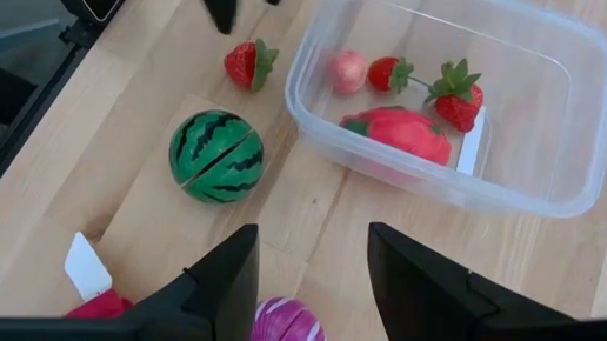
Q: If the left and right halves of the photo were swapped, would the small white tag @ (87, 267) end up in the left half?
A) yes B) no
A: B
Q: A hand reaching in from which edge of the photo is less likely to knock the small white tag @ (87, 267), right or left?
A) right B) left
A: A
